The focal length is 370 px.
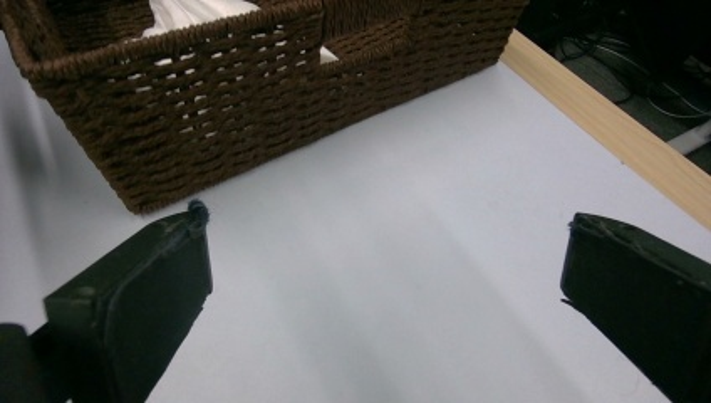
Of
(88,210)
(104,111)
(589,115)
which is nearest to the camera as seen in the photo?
(104,111)

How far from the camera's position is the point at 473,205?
0.945ft

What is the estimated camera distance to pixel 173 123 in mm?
215

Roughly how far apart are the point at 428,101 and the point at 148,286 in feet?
1.066

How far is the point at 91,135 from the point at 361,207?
6.79 inches

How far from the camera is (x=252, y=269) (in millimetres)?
243

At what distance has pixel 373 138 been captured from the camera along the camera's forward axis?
0.317 metres

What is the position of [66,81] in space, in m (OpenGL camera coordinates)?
(-0.130, 0.054, -0.163)

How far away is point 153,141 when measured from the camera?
215 mm

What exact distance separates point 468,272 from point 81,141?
0.248 metres

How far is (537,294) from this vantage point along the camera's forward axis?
0.823 ft

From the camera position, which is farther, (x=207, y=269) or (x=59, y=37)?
(x=59, y=37)

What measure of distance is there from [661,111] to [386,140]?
5.214 ft

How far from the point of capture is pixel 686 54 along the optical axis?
125.6 centimetres

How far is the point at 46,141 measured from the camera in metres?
0.283

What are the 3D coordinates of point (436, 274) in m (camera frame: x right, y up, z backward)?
(0.057, -0.051, -0.253)

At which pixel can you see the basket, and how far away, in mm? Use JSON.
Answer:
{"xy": [277, 101], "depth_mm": 248}

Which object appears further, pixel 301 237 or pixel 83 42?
pixel 83 42
